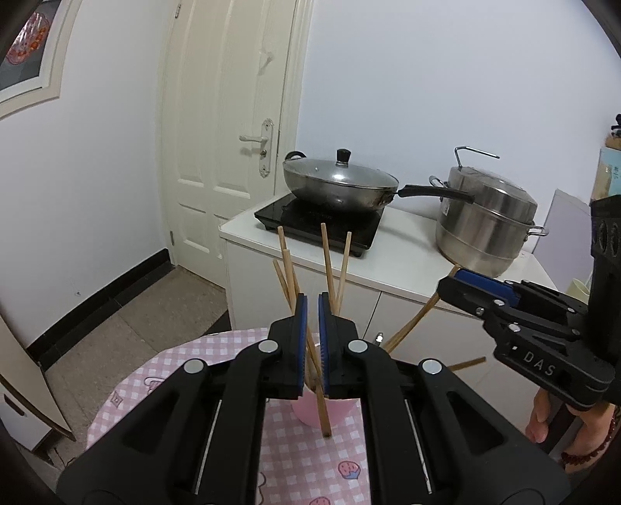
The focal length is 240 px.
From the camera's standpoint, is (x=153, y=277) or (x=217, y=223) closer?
(x=217, y=223)

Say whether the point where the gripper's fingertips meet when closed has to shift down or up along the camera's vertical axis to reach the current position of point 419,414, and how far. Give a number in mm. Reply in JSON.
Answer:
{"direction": "down", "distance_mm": 17}

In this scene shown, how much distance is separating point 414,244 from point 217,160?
3.191 ft

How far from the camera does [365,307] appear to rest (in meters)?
0.487

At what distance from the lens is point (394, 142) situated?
2.510 feet

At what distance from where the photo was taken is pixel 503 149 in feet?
1.979

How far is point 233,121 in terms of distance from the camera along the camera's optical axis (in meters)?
0.965

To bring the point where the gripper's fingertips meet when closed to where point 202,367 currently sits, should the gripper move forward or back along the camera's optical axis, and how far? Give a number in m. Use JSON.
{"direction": "back", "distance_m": 0.065}

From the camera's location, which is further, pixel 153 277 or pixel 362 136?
pixel 153 277

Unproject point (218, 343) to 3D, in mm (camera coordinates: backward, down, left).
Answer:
(-351, 172, 156)

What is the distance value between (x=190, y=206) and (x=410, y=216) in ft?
3.877

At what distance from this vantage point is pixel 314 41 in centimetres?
69.2

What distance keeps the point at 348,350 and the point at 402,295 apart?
405mm

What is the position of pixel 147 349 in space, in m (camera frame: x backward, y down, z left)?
(-0.932, 0.565, 0.853)

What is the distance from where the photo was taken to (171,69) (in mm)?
951

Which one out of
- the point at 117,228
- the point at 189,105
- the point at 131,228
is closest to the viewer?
the point at 189,105

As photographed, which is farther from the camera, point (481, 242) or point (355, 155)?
point (355, 155)

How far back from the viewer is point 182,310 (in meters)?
1.234

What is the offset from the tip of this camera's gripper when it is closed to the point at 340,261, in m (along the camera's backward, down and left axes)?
(-0.370, 0.010, -0.060)

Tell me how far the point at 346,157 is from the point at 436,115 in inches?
15.56

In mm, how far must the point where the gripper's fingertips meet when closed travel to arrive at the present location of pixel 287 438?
243

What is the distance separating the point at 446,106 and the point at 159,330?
1.670m

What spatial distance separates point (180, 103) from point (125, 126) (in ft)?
1.226

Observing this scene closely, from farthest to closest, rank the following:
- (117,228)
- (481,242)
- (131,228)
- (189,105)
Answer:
1. (131,228)
2. (117,228)
3. (189,105)
4. (481,242)

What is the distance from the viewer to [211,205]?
1218mm

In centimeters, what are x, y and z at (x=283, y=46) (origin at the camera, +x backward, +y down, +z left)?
(-73.4, -78.2, 11.7)

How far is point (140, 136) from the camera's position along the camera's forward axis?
1081 millimetres
